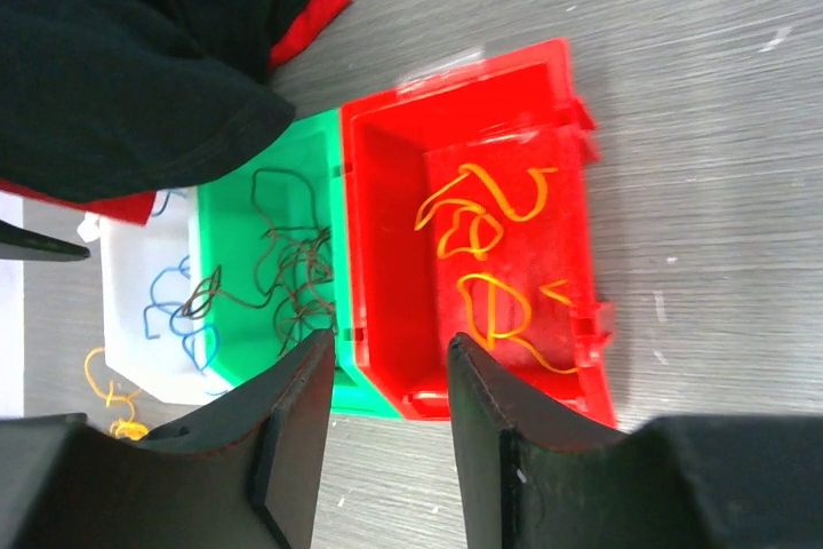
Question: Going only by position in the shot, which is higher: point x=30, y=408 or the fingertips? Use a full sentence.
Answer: In the shot, the fingertips appear higher than point x=30, y=408.

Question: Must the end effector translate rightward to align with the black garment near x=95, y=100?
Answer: no

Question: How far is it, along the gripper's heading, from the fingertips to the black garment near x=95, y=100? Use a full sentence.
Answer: The forward distance from the fingertips along the gripper's axis to the black garment near x=95, y=100 is 83mm.

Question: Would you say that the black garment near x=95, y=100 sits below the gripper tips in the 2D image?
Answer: No.

